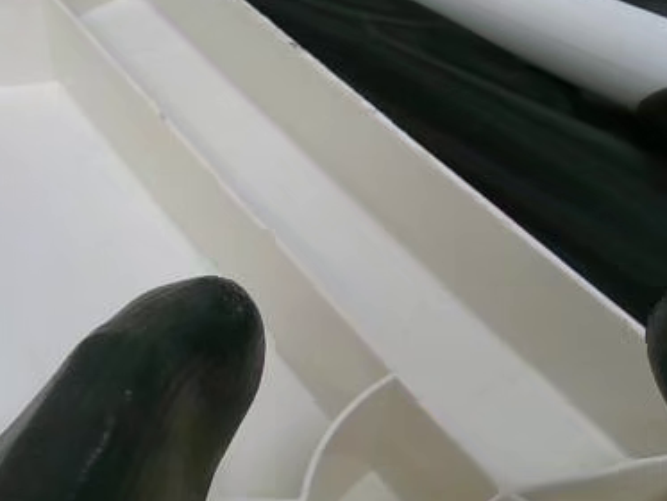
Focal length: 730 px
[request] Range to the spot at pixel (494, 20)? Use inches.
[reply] roughly 12.1 in
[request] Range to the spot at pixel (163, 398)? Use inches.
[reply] roughly 2.8 in
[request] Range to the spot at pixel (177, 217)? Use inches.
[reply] roughly 8.6 in
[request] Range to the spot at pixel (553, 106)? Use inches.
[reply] roughly 11.3 in
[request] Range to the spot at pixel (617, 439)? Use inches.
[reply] roughly 6.5 in
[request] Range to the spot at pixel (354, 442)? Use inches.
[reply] roughly 6.2 in
